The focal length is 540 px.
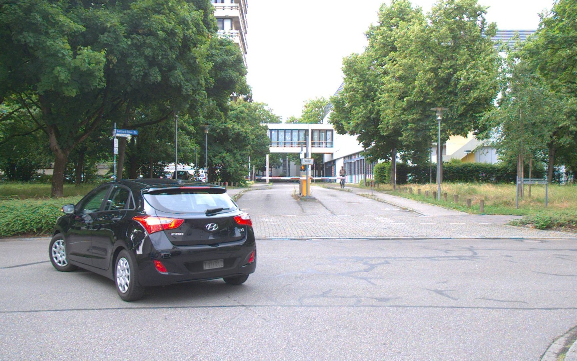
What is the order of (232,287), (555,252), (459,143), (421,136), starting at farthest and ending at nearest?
(459,143) → (421,136) → (555,252) → (232,287)

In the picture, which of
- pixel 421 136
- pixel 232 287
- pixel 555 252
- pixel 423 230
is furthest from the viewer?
pixel 421 136

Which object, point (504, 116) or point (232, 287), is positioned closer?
point (232, 287)

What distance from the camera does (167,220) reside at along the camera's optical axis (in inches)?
251

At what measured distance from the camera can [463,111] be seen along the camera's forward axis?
32.6 meters

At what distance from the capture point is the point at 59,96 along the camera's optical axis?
69.0ft

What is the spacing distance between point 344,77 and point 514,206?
959 inches

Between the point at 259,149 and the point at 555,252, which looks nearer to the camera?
the point at 555,252

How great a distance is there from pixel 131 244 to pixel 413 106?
1164 inches

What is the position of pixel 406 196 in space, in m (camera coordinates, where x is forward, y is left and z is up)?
(30.19, -6.60, -0.86)

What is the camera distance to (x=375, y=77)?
40810mm

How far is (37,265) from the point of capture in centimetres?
969

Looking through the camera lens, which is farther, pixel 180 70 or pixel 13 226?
pixel 180 70

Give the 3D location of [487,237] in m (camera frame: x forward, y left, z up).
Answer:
(14.54, -5.36, -1.45)

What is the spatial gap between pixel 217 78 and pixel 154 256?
22917mm

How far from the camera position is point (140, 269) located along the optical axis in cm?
635

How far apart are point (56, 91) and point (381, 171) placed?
36884 millimetres

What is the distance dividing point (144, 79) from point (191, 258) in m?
14.8

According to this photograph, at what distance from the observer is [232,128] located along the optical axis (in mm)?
46847

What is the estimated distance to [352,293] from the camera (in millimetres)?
7125

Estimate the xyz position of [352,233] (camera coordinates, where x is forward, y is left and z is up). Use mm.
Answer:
(14965, -1792, -1412)

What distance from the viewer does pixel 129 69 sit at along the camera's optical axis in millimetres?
19437

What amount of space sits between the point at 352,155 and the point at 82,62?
6068 cm
